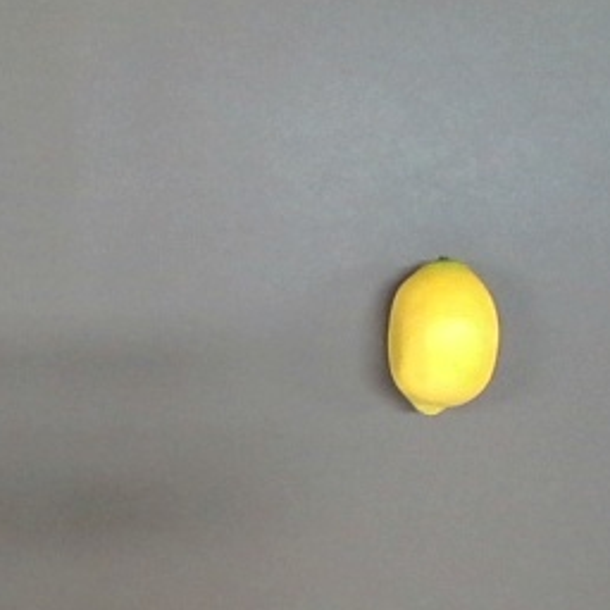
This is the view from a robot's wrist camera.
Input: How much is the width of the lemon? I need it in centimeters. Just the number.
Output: 6.1
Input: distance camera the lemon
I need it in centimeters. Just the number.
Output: 51.2
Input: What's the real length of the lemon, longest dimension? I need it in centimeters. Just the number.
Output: 8.6
